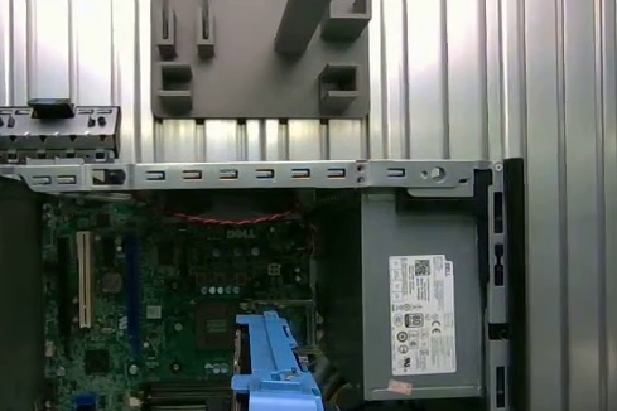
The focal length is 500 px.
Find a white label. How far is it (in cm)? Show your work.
Pixel: (425, 313)
Edges: (420, 256), (423, 375)
Apparent size = √((423 - 420)² + (375 - 256)²) = 119 px
Real size ≈ 7.7 cm
Depth = focal length × real size / apparent size = 500 × 7.7 / 119 = 32.4 cm
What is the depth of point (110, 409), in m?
0.455
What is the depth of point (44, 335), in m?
0.453
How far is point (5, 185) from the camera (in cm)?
33.3
